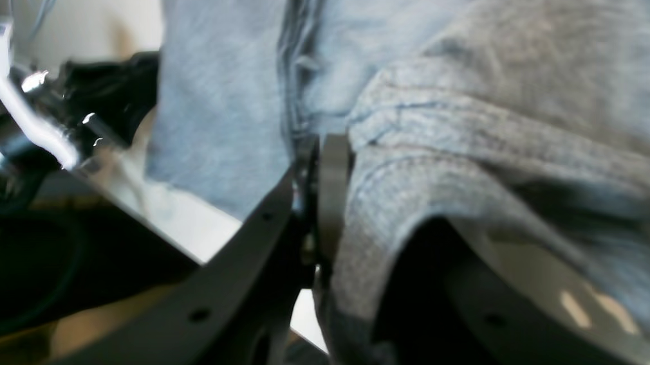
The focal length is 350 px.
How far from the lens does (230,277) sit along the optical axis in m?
0.07

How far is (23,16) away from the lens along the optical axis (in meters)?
0.59

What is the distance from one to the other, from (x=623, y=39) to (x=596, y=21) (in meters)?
0.01

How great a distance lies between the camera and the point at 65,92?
29.7 centimetres

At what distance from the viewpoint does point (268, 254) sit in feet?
0.24

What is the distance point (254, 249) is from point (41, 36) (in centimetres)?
67.4

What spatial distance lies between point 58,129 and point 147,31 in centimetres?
14.9

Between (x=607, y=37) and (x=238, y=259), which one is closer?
(x=238, y=259)

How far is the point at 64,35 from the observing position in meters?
0.51

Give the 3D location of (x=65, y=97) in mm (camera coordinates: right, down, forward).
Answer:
(-208, -68, 297)

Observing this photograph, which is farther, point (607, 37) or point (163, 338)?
point (607, 37)

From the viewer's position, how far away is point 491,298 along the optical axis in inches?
2.38

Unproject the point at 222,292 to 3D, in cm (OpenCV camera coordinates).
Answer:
(-1.8, 1.9, 6.3)

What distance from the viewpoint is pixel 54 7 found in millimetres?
516

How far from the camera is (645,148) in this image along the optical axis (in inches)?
5.26

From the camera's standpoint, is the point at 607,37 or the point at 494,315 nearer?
the point at 494,315

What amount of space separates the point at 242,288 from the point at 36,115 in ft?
1.07

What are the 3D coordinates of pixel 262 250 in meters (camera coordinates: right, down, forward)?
(-0.013, 0.014, 0.074)

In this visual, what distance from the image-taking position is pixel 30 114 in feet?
0.97
